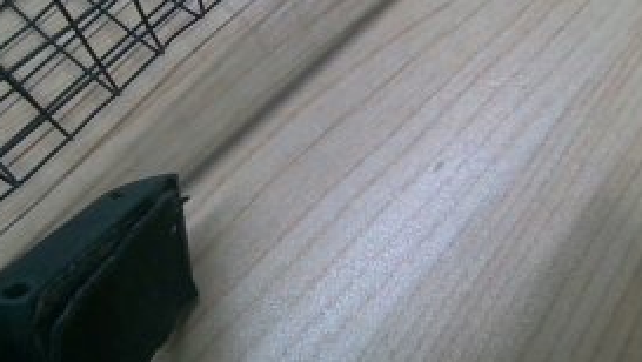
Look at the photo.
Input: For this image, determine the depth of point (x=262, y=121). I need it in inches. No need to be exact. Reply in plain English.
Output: I'd say 5 inches.
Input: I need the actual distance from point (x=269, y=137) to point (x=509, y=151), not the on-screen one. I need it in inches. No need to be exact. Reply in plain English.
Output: Around 2 inches, point to point.
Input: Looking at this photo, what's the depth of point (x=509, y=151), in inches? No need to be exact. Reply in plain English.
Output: 4 inches, roughly.
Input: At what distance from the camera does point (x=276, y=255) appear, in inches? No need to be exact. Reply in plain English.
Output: The camera is 4 inches from point (x=276, y=255).
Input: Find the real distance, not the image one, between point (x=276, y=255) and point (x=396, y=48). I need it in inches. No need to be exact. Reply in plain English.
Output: It's about 2 inches.
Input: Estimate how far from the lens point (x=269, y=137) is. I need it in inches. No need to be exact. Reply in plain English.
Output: Around 4 inches.
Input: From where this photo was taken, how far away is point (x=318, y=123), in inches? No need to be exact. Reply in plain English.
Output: Point (x=318, y=123) sits about 4 inches away.
